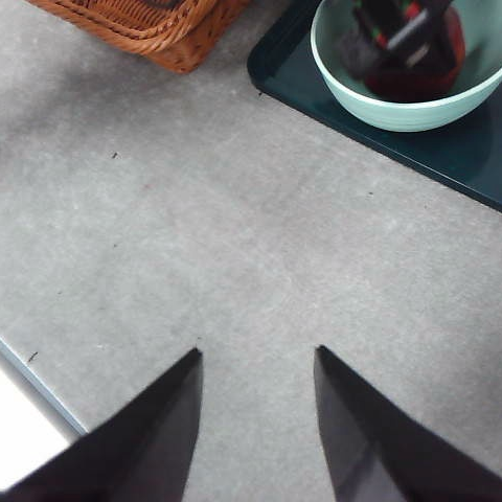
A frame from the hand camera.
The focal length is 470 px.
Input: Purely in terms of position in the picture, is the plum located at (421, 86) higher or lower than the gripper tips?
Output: higher
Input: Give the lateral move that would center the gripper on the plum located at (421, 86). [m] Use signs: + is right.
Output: 0.100
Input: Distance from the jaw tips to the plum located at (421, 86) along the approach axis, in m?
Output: 0.198
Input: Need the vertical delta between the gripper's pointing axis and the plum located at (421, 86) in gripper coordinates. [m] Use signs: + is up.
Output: 0.061
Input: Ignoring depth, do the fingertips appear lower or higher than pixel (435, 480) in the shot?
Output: higher
